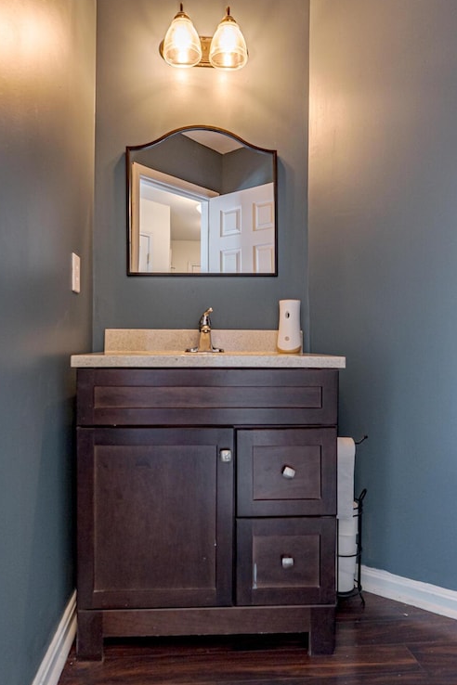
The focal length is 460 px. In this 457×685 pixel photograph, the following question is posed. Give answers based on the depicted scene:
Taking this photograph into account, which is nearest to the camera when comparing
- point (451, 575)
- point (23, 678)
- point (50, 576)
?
point (23, 678)

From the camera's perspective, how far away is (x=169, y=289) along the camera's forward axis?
1.88 metres

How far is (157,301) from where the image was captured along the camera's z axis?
1.88 meters

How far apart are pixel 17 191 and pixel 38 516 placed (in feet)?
2.51

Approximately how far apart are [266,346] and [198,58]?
1.15 m

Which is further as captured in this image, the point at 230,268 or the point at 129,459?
the point at 230,268

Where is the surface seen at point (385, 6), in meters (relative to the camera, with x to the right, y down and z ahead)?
(0.58, -1.24, 1.73)

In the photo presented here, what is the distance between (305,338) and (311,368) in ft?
1.91

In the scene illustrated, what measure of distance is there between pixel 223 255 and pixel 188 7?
1000mm

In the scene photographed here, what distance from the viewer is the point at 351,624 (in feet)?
4.93

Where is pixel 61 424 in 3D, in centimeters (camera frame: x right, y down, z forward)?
(-49, 24, 136)

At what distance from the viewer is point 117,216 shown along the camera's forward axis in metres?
1.87

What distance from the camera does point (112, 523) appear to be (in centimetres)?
128

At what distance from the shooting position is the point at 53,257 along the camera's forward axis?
1277mm

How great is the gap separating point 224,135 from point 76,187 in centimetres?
66

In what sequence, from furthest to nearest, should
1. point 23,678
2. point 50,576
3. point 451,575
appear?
point 451,575 > point 50,576 > point 23,678

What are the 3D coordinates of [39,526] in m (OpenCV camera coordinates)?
(-0.47, 0.46, 1.14)

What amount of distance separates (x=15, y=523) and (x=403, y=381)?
52.2 inches

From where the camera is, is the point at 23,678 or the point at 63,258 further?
the point at 63,258

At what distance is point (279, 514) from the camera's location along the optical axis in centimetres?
131

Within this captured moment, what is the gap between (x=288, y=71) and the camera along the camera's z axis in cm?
190

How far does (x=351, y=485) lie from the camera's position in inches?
63.3

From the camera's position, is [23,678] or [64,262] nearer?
[23,678]
